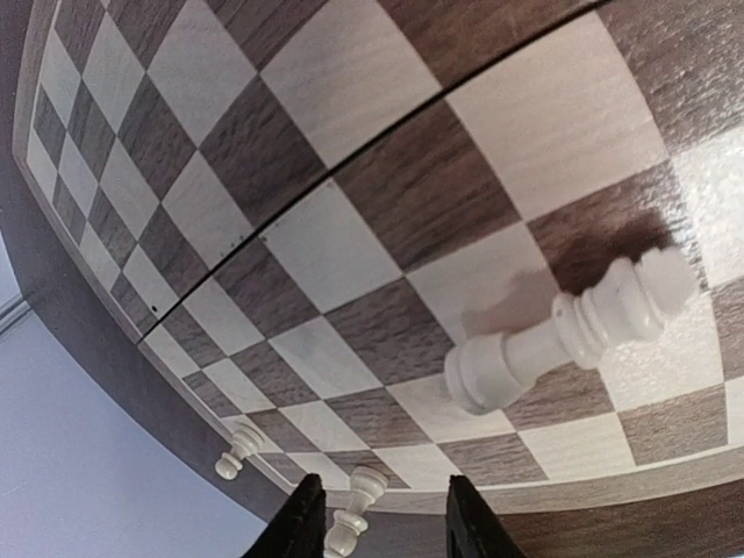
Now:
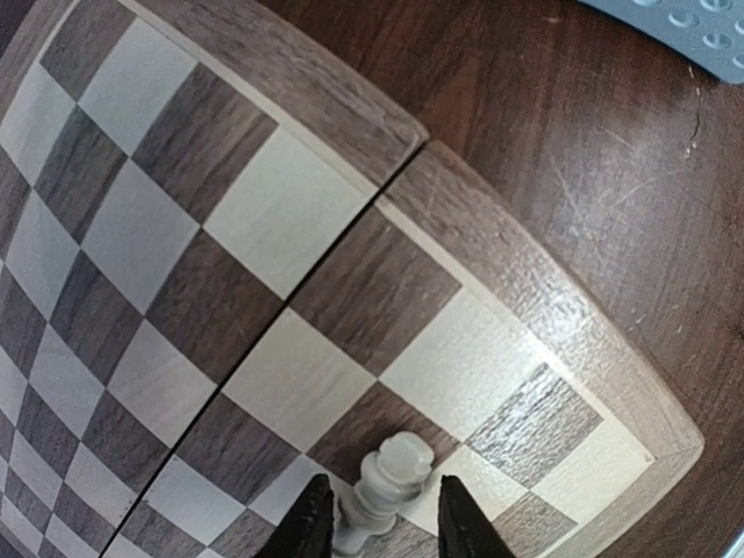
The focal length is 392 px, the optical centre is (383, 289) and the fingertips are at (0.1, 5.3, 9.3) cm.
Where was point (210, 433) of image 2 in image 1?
[401, 156]
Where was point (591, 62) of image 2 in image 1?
out of view
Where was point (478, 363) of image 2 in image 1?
out of view
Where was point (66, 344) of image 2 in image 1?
[215, 15]
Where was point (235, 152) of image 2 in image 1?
out of view
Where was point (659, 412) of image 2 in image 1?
out of view
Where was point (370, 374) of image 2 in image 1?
[663, 149]
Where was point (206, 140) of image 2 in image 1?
out of view
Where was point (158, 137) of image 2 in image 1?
out of view
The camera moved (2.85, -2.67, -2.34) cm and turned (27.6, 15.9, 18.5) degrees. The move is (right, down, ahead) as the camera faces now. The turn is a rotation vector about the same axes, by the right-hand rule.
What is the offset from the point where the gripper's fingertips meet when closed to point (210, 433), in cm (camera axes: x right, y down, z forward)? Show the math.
Match in image 1: (401, 156)
Lens distortion: too large to triangulate
Depth by eye ≈ 9.8 cm
Right of the camera ≈ -4.8 cm
Down from the camera ≈ 4.0 cm
Offset = (right, down, depth) − fingertips = (-4.8, 4.0, 9.8) − (0.1, 5.3, 9.3) = (-4.9, -1.3, 0.5) cm
Between the fingers? maybe
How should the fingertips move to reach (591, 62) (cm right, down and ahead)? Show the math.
Match in image 1: out of view, so can't triangulate
Depth by eye ≈ 10.1 cm
Right of the camera ≈ 6.8 cm
Down from the camera ≈ -7.4 cm
Offset = (right, down, depth) − fingertips = (6.8, -7.4, 10.1) − (0.1, 5.3, 9.3) = (6.7, -12.7, 0.8) cm
Between the fingers? no
